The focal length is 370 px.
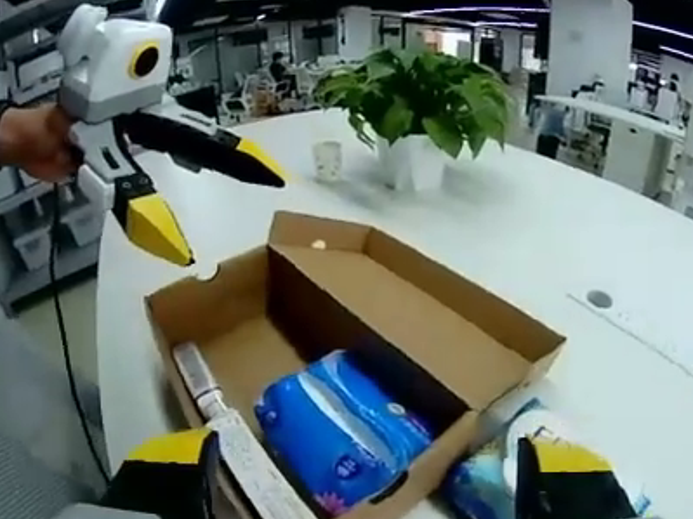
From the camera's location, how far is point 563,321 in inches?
15.33

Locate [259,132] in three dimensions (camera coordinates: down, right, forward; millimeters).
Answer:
(-511, -354, 1392)

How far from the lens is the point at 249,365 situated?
366 millimetres

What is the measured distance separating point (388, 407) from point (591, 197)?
0.777 meters

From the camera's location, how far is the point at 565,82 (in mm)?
4261

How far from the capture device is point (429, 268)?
42.7 centimetres

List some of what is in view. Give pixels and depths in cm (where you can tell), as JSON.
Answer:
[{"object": "blue soft pack", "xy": [343, 427], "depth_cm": 23.8}, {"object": "white tube", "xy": [238, 453], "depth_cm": 21.6}, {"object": "potted green plant", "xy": [426, 98], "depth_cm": 61.3}, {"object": "open cardboard shoe box", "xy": [471, 325]}]

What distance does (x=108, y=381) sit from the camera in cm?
34.8

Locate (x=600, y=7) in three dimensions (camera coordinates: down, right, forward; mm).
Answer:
(-3611, 3487, 3303)

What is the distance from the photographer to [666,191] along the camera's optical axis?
2.534 metres

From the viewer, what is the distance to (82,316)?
1.668 m

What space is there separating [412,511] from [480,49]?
22.291 feet

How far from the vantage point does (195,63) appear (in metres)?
5.309

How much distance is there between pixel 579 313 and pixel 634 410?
0.160 meters

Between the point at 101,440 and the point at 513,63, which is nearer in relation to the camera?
the point at 101,440

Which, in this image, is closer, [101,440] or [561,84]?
[101,440]

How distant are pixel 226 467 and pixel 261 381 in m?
0.138

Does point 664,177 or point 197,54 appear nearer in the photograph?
point 664,177
